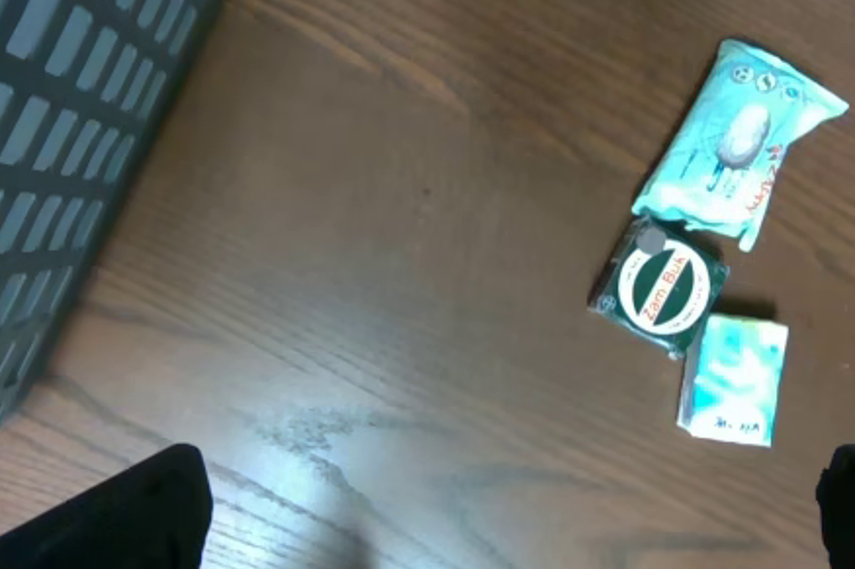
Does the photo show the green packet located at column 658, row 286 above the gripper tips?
Yes.
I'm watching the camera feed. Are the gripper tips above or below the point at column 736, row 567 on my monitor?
Above.
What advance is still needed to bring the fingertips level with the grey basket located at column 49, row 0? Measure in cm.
About 15.8 cm.
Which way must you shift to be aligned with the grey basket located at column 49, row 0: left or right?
Left.
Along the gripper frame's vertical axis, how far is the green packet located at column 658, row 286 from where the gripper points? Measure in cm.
Down: 10.8 cm.
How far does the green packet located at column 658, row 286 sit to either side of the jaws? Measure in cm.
Right: 8.8 cm.
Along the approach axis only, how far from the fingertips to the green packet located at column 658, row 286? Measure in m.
About 0.262 m.
